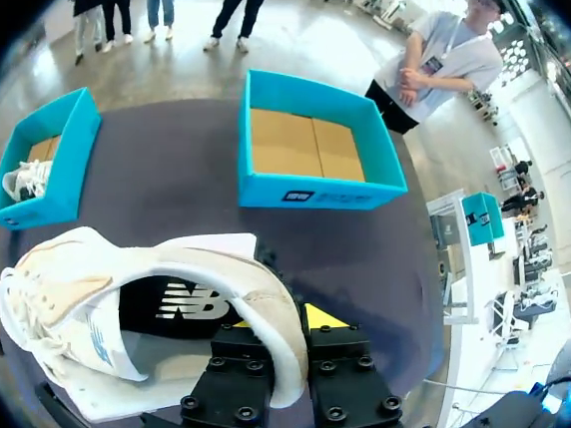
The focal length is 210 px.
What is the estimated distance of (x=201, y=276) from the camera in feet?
0.264

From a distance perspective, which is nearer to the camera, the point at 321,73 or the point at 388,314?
the point at 388,314

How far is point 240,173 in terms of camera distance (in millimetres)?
426

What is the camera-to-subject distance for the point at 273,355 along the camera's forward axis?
6.9cm

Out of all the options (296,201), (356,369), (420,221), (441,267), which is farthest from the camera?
(441,267)

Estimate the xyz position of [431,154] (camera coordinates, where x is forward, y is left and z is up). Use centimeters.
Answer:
(234.7, -203.3, 88.3)

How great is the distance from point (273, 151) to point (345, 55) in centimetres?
313.3

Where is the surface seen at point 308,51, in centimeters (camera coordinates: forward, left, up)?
(214.6, -28.3, 215.5)

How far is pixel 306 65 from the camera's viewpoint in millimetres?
1995

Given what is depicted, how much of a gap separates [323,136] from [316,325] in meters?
0.579

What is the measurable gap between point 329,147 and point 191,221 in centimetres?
42.0

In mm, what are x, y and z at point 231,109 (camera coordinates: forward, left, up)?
(517, 151, 291)

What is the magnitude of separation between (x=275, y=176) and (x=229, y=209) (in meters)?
0.153

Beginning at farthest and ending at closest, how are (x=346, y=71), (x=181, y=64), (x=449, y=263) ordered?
(x=346, y=71) > (x=181, y=64) > (x=449, y=263)

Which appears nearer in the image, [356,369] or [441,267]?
[356,369]

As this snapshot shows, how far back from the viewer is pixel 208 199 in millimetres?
427

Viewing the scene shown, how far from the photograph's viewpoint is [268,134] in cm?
52.0

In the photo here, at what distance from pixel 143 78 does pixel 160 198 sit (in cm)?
187.1

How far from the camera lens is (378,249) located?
53.2cm

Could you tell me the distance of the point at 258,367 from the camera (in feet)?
0.205

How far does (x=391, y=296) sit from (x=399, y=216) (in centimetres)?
25.3

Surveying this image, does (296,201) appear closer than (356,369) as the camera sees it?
No

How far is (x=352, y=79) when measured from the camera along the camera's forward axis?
2.204 meters
